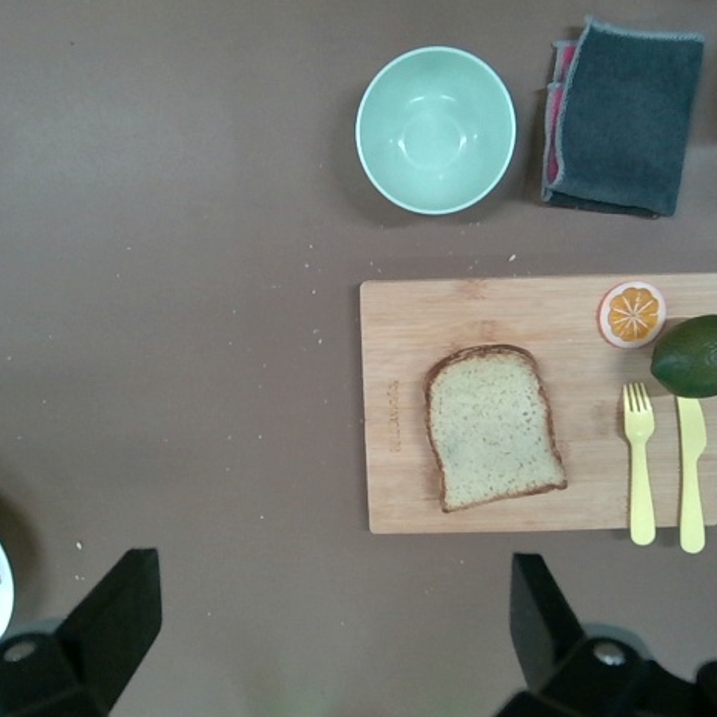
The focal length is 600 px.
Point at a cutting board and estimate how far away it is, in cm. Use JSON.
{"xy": [416, 323], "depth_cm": 52.0}
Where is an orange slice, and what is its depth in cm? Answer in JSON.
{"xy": [631, 308], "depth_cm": 50.6}
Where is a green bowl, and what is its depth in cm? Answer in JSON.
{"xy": [436, 125], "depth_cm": 48.0}
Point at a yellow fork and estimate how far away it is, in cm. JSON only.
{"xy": [639, 416], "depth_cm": 52.2}
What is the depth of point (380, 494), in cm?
55.7
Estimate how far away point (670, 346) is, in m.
0.48
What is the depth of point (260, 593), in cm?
59.8
